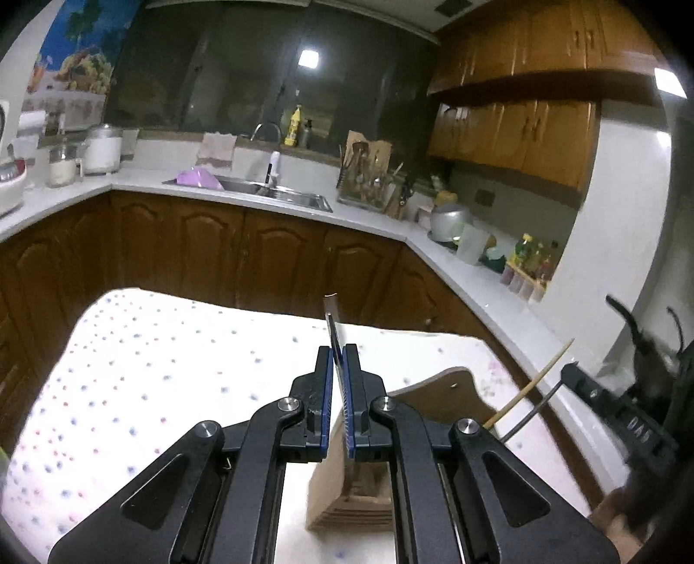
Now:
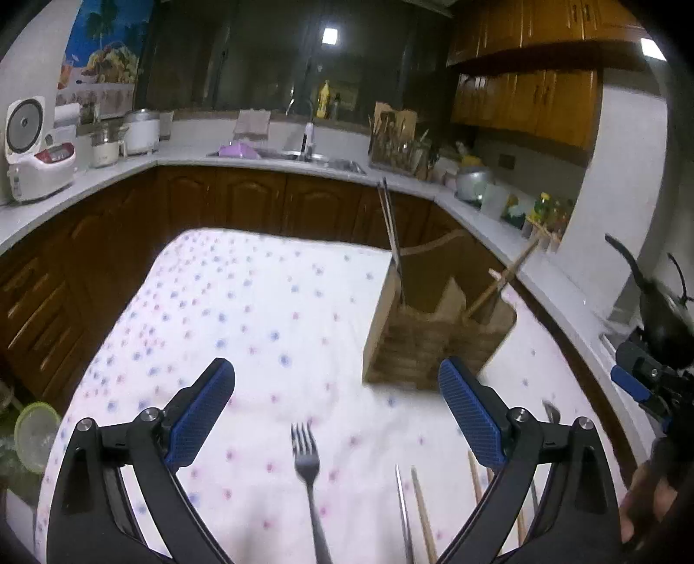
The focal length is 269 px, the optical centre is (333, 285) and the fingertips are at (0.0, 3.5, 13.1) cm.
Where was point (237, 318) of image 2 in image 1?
[150, 430]
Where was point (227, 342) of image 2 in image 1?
[135, 467]
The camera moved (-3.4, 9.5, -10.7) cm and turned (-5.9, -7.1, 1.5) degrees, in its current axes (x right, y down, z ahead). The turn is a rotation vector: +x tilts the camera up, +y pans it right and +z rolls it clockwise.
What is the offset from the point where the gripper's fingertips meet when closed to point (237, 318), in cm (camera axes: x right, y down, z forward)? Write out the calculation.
In image 1: (150, 430)
Lens distortion: too large to triangulate
Depth ≈ 34.9 cm
Right of the camera ≈ -13.2 cm
Down from the camera ≈ 4.5 cm
Offset = (right, down, depth) − fingertips = (-13.2, 4.5, 34.9) − (0.0, 3.5, 13.1) = (-13.2, 1.0, 21.8) cm
Between the fingers? no
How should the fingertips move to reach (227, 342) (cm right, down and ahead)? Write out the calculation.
In image 1: (135, 467)
Lens distortion: too large to triangulate
Depth ≈ 30.9 cm
Right of the camera ≈ -13.2 cm
Down from the camera ≈ 7.2 cm
Offset = (right, down, depth) − fingertips = (-13.2, 7.2, 30.9) − (0.0, 3.5, 13.1) = (-13.2, 3.7, 17.8) cm
Between the fingers? no
